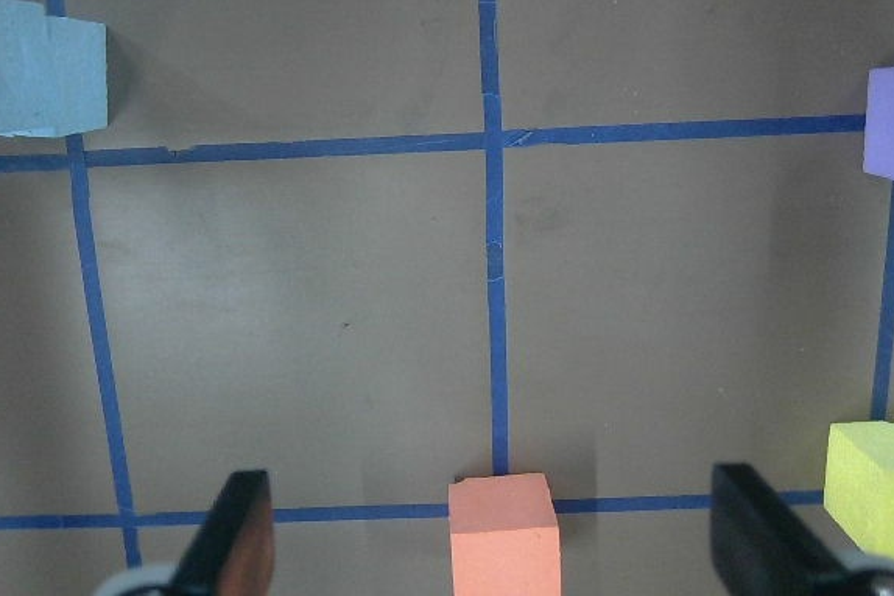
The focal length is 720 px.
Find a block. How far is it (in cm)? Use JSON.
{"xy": [503, 525], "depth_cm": 41.4}
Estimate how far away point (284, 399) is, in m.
0.46
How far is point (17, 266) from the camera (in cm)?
44.3
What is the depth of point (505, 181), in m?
0.43
